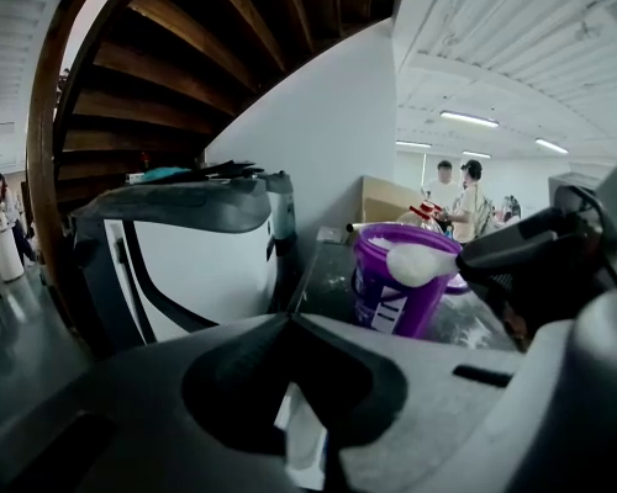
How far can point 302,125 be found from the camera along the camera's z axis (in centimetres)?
128.0

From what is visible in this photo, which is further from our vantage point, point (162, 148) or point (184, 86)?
point (162, 148)

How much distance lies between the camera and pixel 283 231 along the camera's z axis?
3.763ft

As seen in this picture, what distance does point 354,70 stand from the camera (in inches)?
41.81

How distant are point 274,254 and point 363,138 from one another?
1.206m

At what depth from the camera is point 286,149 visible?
137.6cm

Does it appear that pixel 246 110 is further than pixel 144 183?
Yes

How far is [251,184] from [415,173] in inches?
242.34

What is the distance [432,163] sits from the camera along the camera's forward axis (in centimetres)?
491.3

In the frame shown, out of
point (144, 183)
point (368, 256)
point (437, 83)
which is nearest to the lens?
point (368, 256)

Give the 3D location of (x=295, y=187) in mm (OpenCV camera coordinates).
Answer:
(-105, -491, 1504)

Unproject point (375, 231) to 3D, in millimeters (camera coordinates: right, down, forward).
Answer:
(129, -28, 350)

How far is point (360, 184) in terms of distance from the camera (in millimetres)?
1450

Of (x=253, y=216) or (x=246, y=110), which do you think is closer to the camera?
(x=253, y=216)

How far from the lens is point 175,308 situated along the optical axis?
39.0 centimetres

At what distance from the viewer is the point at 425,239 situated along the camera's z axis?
12.92 inches

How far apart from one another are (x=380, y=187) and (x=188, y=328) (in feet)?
4.727

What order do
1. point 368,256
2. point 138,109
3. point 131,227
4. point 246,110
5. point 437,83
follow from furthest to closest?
point 437,83 > point 246,110 > point 138,109 > point 131,227 > point 368,256

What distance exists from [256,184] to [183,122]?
1129 mm

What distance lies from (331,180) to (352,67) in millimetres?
947

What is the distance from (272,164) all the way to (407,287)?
148.1cm

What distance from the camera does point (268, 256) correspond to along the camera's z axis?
1.880 feet

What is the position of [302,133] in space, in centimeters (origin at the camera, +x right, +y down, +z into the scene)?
(-3.0, -89.2, 131.0)
